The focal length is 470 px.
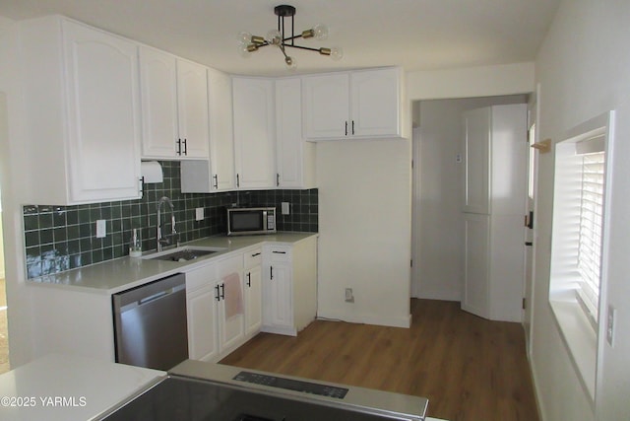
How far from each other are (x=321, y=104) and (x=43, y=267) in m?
2.58

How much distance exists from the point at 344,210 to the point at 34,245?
274 cm

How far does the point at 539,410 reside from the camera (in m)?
2.88

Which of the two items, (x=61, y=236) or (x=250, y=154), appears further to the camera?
(x=250, y=154)

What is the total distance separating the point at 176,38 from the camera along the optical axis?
10.1 ft

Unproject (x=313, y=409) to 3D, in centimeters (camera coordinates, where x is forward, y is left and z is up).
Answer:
(118, 0, -50)

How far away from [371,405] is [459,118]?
454 centimetres

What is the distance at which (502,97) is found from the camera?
16.7 feet

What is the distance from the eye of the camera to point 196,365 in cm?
141

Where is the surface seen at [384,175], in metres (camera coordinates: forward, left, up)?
(4.51, -0.67, 0.34)

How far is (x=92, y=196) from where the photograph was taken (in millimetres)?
2830

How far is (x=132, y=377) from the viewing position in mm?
1324

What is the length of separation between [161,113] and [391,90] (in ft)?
6.22

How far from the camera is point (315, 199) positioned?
187 inches

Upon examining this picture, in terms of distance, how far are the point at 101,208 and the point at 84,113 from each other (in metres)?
0.77

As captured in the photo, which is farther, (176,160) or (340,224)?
(340,224)

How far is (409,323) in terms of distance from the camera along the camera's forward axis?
4.56 m

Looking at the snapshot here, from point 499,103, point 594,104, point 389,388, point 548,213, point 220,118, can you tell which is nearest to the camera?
point 594,104

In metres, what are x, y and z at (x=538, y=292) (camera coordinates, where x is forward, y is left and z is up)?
(3.12, -1.50, -0.55)

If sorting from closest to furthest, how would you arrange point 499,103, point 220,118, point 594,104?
point 594,104, point 220,118, point 499,103

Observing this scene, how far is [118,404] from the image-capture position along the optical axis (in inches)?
46.6

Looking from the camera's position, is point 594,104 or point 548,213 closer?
point 594,104

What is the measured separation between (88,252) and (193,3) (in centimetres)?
180
